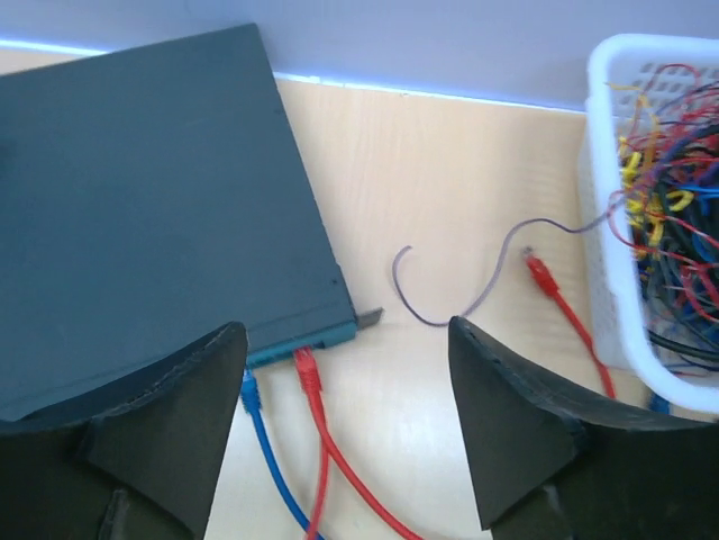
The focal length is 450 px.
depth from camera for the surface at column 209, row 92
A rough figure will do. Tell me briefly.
362 millimetres, roughly.

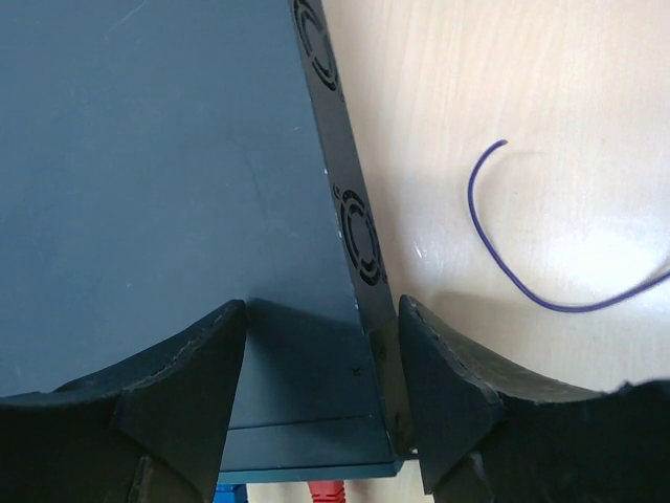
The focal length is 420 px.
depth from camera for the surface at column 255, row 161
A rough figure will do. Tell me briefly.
144 millimetres, roughly.

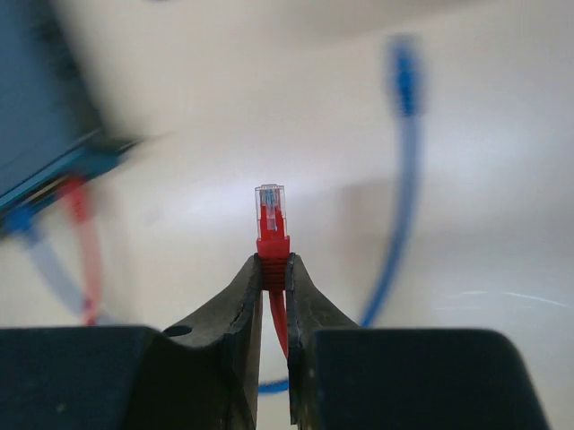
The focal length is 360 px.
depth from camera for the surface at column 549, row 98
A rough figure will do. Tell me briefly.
173 millimetres, roughly.

